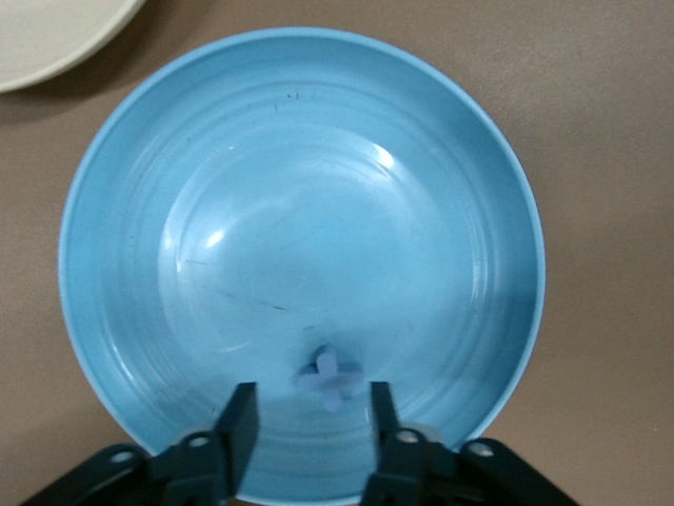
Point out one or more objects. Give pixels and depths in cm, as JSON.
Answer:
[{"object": "blue plate", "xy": [306, 189], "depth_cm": 18.0}, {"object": "blue plus", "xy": [330, 374], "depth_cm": 18.7}]

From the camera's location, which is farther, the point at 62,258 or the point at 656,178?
the point at 656,178

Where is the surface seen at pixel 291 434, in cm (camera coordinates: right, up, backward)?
(-2.3, -8.6, -19.3)

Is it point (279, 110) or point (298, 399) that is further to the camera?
point (298, 399)

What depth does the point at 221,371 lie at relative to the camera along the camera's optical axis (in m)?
0.190

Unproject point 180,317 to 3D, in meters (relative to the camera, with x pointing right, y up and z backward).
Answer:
(-0.073, -0.029, -0.187)

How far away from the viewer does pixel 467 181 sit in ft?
0.563

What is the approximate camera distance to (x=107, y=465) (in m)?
0.103

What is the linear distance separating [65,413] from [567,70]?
28.8cm

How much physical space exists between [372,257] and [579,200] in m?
0.099

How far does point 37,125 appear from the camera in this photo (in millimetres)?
183

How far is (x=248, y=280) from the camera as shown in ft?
0.611

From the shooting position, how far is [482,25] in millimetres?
176

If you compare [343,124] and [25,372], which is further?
[25,372]

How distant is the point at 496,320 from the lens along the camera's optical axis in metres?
0.176

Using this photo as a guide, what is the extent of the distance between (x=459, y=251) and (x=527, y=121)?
0.216 ft

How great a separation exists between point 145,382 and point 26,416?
0.252 feet

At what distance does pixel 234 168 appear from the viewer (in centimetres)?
17.9
